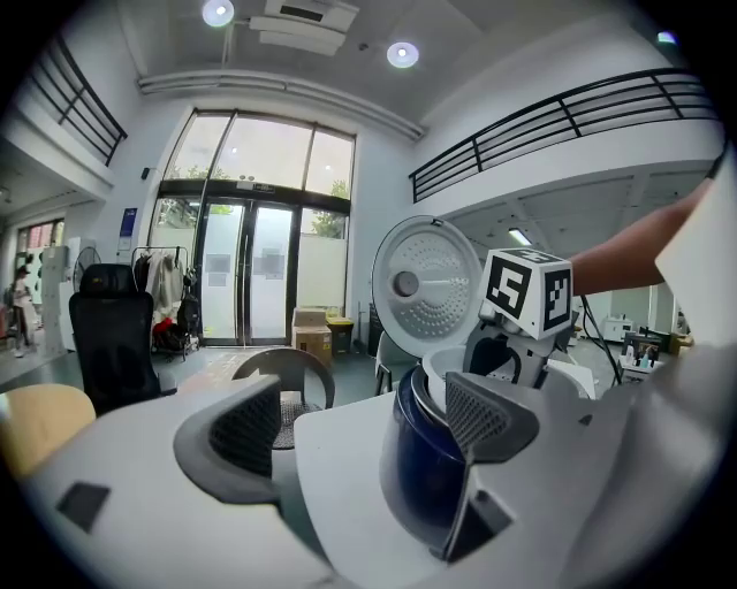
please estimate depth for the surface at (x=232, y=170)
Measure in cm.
257.5 cm

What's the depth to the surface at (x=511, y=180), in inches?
74.8 in

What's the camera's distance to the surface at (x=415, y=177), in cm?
404.4 cm

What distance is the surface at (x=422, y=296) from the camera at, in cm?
36.6 cm

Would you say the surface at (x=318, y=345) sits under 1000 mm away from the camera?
nope

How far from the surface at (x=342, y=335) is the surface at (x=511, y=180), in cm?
378.3 cm

